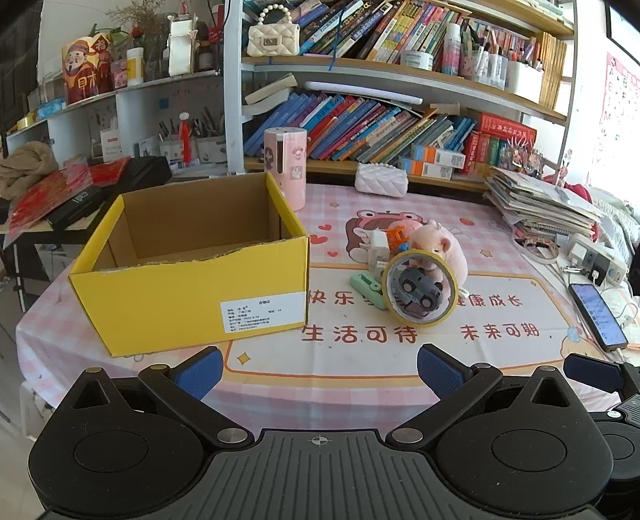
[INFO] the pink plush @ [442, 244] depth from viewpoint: 34.9 centimetres
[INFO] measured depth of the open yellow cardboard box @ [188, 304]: 27.4 centimetres
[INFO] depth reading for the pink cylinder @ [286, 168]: 53.1 centimetres
